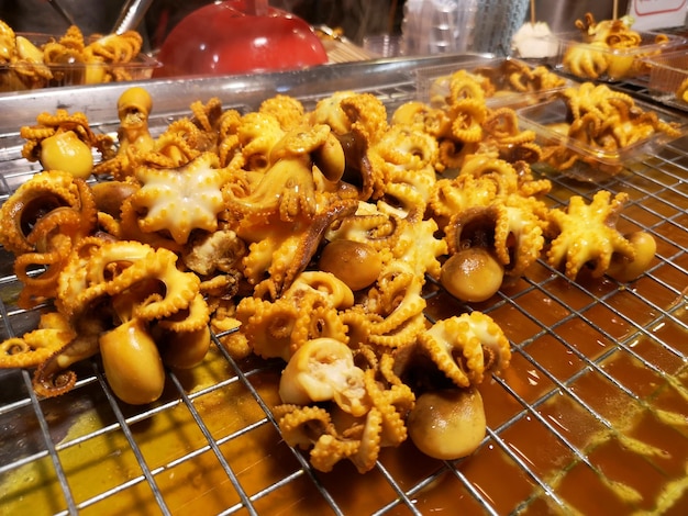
How far away from the viewer does the clear plastic container at column 591, row 153 sit, in centimetres? Round it.
66cm
Not the pixel distance, the real one: how far is the clear plastic container at column 591, row 153 from point column 89, row 71, in centimetres? Round it.
46cm
Is point column 89, row 71 farther from the camera than point column 342, row 247, or is it the other way around?
point column 89, row 71
How far is point column 595, row 92 from where the picture was taken, in centimetres? Round it.
69cm
